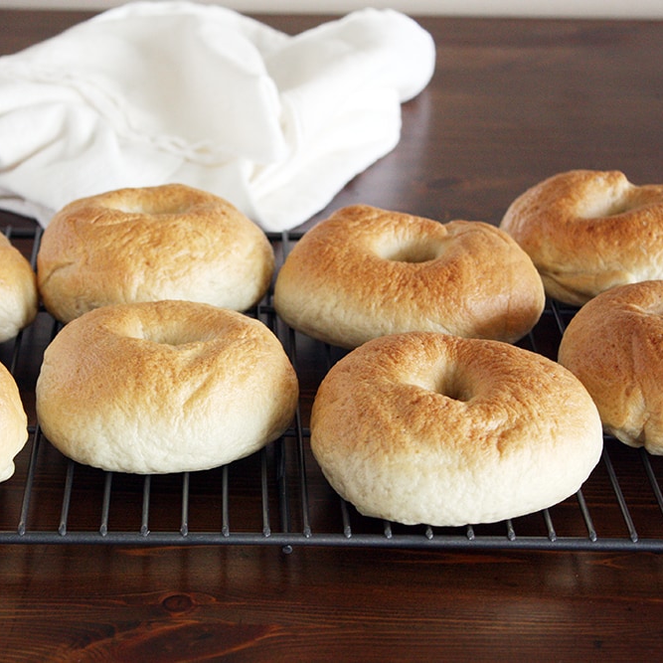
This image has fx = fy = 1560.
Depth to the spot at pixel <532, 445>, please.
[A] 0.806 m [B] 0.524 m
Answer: B
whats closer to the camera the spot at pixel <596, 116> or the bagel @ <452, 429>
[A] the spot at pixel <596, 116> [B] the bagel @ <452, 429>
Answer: B
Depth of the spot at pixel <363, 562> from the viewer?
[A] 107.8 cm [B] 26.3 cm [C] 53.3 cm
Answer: C
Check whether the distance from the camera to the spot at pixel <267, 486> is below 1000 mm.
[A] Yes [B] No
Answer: A
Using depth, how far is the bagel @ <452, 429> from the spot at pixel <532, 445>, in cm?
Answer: 2.7 cm
